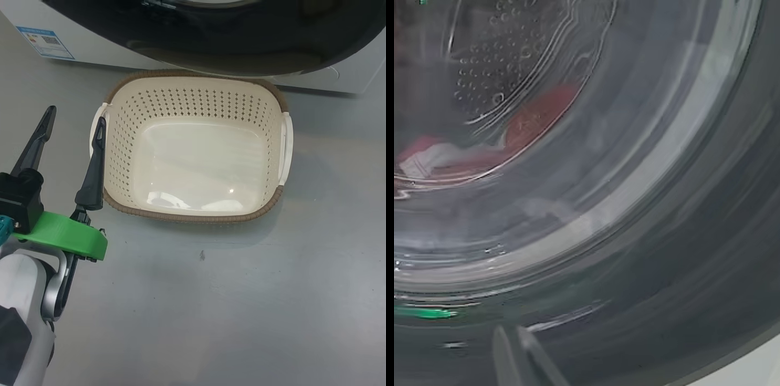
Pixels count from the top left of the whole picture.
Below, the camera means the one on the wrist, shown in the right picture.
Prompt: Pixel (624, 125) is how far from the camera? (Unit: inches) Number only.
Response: 14

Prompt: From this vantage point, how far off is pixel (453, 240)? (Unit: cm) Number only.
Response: 34

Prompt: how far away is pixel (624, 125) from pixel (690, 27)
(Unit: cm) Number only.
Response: 6

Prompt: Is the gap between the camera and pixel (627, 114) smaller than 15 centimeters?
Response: No

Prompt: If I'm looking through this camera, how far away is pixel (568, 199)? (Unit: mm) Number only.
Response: 346

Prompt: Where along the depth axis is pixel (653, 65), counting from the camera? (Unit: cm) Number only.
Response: 34

